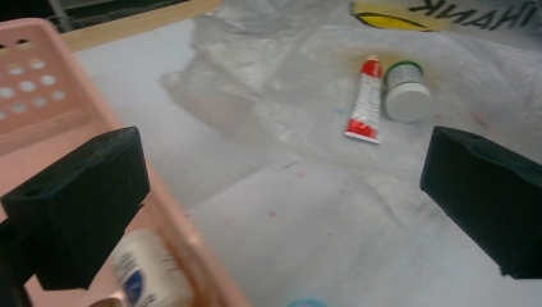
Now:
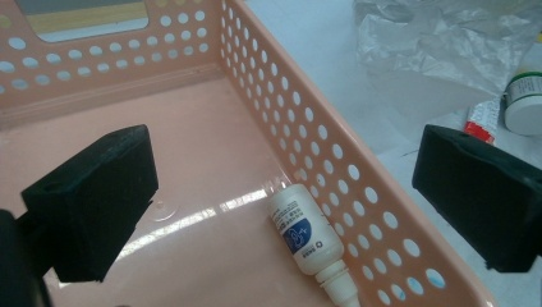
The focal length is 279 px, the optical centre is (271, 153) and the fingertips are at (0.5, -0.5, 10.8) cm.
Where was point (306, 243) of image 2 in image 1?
[139, 300]
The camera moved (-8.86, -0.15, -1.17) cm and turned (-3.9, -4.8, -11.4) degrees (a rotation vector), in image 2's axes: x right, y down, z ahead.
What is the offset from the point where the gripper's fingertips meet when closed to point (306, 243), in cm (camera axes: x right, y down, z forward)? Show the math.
Match in image 1: (139, 300)
Lens distortion: small
With the camera's turn undone = (139, 300) rotated by (3.9, 4.8, 11.4) degrees = (147, 247)
Disparity in x = 147 - 306 = -159 px
Pixels from centre = 147 - 271 = -124 px
Depth = (focal length · move right - pixels from centre · move ahead) / disparity = (279 · (-8.86) - (-124) · (-1.17)) / (-159) = (-2471.94 - 145.08) / (-159) = -2617.02 / (-159) = 16.5 cm
Right of the camera = (x - centre x) · depth / focal length = (306 - 271) · 16.5 / 279 = 2.1 cm
Down from the camera = (y - centre y) · depth / focal length = (243 - 153) · 16.5 / 279 = 5.3 cm
Offset = (right, down, depth) - fingertips = (2.1, 5.3, 16.5) - (0.5, -0.5, 10.8) = (1.6, 5.8, 5.7) cm
Would closing now pinch that exact spot? no
